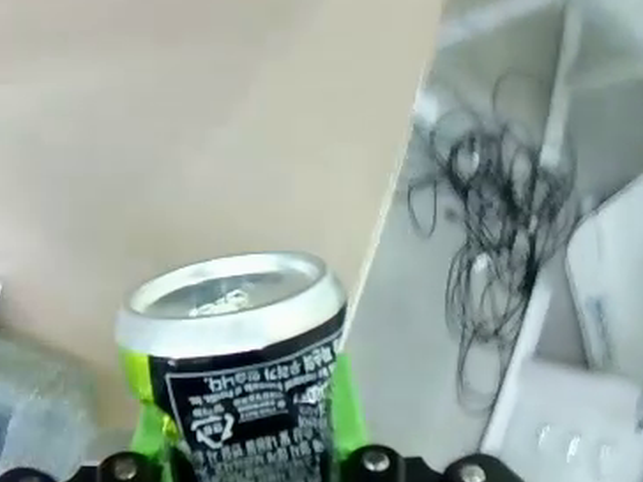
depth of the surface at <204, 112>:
328 mm
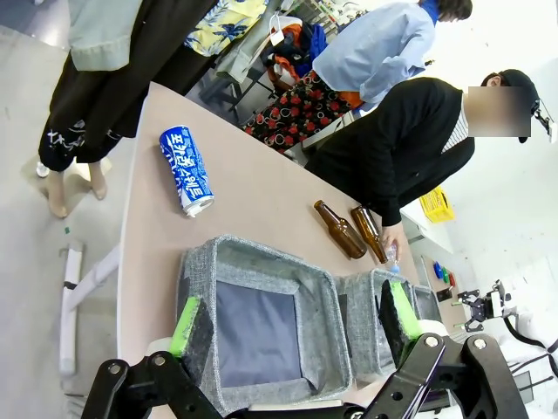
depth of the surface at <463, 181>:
2475 mm
